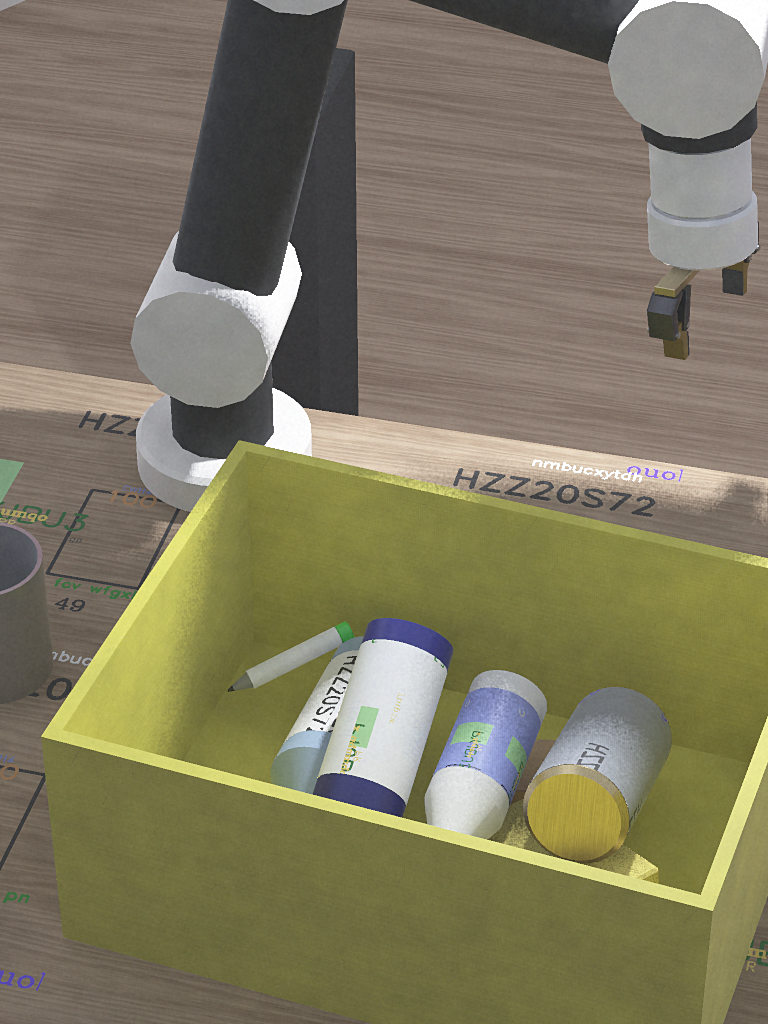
Euclidean the marker at 294,657–the bottle at 485,754 (cm)	19
camera depth of the bottle at 485,754 (cm)	169
line length the can at 597,775 to the spot at pixel 558,335 (cm)	213
the spot at pixel 436,14 or the spot at pixel 334,893 farther away	spot at pixel 436,14
shallower of the spot at pixel 515,432 and the can at 597,775	can at 597,775
